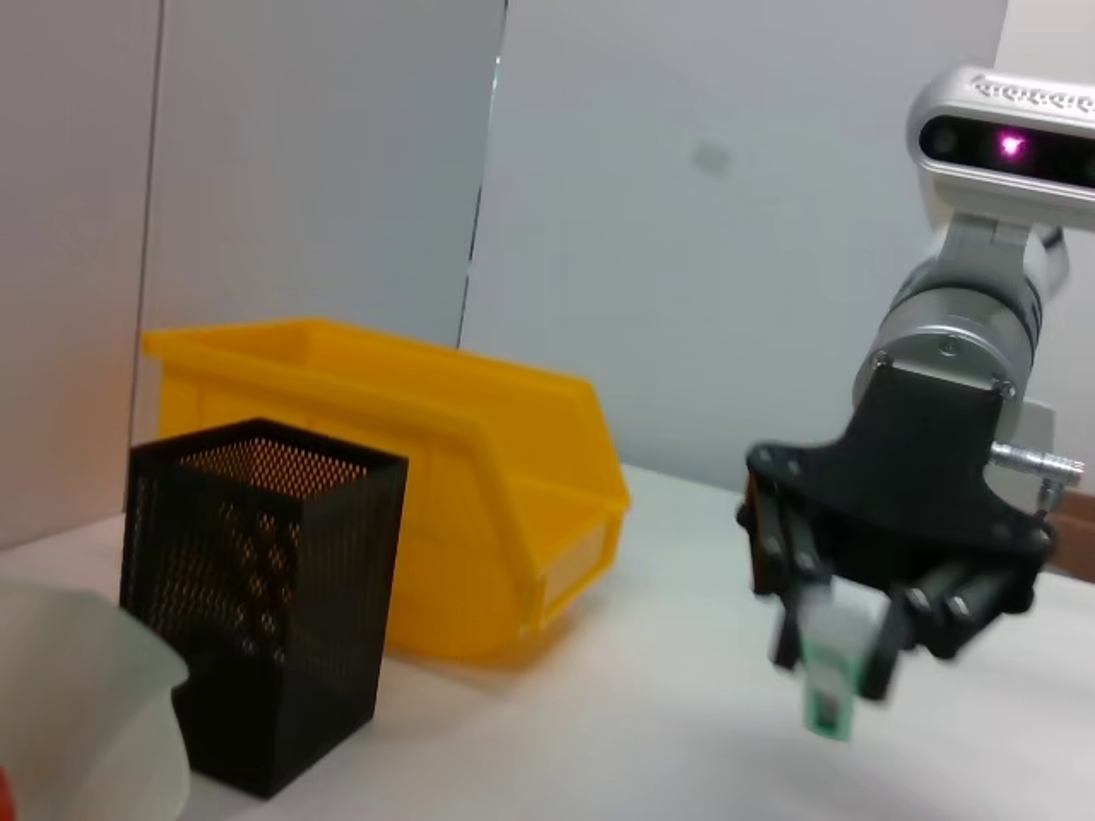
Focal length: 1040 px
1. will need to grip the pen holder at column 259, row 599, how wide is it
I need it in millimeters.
about 97 millimetres
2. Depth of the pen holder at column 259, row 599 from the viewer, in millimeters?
about 351 millimetres
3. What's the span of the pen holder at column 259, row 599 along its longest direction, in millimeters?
about 138 millimetres
